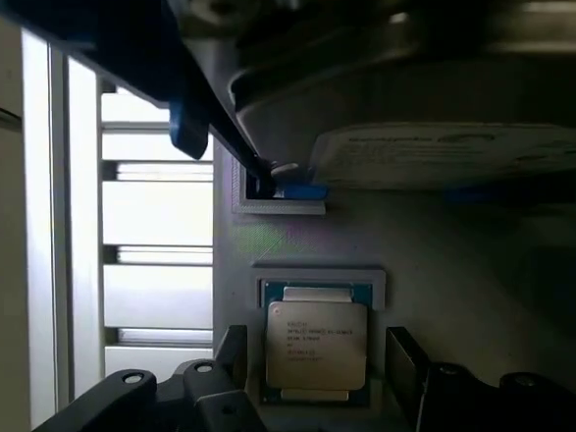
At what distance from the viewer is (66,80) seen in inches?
7.03

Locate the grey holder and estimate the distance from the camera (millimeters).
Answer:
(377, 289), 159 millimeters

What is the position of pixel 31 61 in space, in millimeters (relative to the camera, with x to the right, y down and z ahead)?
(-116, -70, 174)

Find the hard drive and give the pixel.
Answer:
(463, 152)

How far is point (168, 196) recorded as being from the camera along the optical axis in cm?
17.8

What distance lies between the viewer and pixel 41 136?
0.176 metres

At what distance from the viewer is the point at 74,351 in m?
0.181

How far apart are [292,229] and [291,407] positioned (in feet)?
0.251

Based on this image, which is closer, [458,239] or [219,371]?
[219,371]

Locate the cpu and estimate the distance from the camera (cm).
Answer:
[317,343], 15.7 cm

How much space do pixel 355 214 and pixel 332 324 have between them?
0.048 meters

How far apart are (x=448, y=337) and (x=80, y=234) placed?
0.576ft

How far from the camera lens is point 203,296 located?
178 millimetres

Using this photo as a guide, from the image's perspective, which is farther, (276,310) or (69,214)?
(69,214)

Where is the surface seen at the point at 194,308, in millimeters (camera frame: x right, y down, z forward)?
(-43, 43, 178)

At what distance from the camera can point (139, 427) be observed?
0.295 ft

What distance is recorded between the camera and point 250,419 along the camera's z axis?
7.6 centimetres

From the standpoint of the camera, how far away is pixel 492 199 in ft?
0.495

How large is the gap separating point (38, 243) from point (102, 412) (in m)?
0.127
